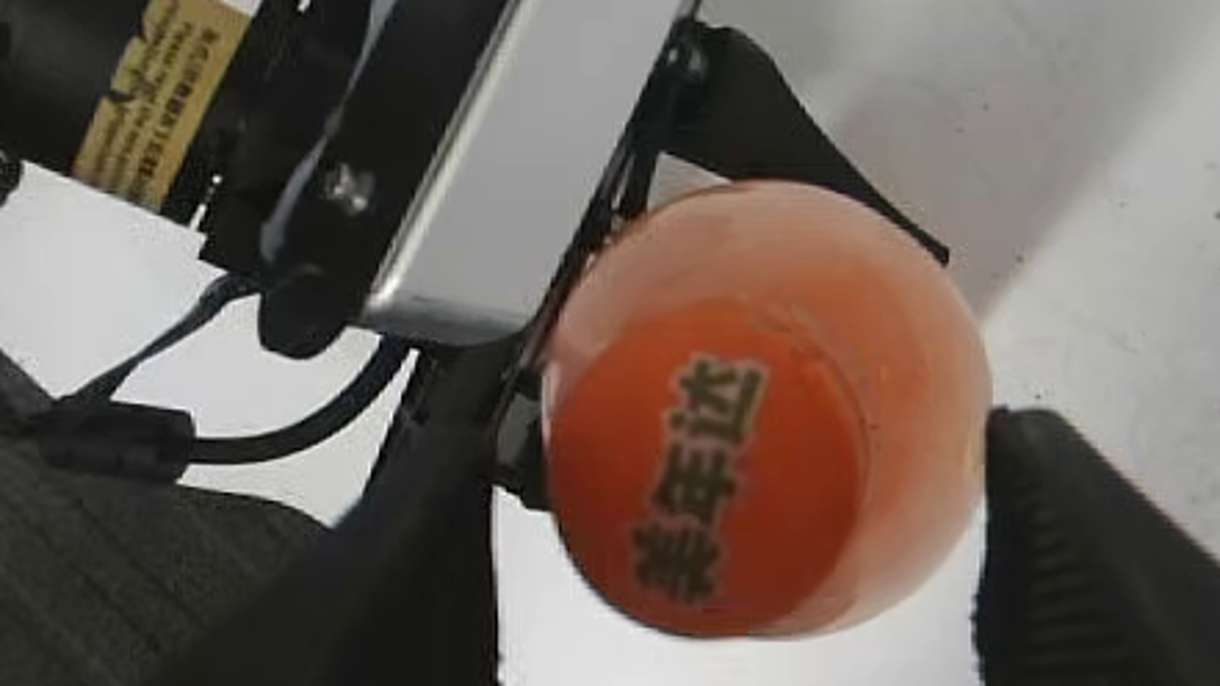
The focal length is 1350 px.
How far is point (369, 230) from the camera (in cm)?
17.5
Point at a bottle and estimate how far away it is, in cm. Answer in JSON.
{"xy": [767, 385], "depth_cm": 11.8}
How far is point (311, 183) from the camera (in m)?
0.182
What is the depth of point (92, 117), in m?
0.223
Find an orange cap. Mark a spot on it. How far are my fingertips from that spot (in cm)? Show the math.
Where the fingertips would meet: at (740, 521), depth ≈ 12.1 cm
Orange cap: at (706, 441), depth ≈ 11.8 cm
Forward = object depth − fingertip depth = 11.8 − 12.1 = -0.3 cm
Right of the fingertips ≈ -0.3 cm
Down from the fingertips ≈ -0.8 cm
Straight-line distance = √(forward² + right² + down²) = √((-0.3)² + (-0.3)² + (-0.8)²) = 0.9 cm
